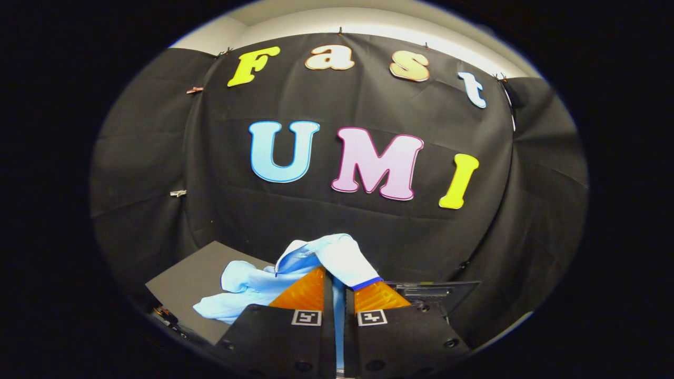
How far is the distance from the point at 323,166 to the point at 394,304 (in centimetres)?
65.5

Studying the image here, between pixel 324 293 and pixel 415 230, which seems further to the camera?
pixel 415 230

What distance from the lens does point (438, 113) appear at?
587mm

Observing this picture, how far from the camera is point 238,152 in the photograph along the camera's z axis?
26.07 inches

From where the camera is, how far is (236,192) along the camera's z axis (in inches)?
28.47

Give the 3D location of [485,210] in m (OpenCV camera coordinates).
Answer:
(0.796, 0.114, 0.674)

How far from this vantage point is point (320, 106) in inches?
24.32

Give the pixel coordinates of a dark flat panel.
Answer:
(195,279)

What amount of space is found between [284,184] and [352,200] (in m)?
0.304

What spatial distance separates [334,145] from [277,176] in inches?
11.32

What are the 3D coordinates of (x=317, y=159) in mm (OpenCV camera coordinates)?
(-99, -157, 684)

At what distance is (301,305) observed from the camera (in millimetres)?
78

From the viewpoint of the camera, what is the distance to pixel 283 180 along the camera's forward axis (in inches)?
27.73

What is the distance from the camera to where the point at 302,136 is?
0.653 meters

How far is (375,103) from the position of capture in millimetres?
603

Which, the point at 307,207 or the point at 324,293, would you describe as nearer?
the point at 324,293

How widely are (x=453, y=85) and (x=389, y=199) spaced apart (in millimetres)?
770

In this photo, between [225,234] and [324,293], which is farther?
[225,234]
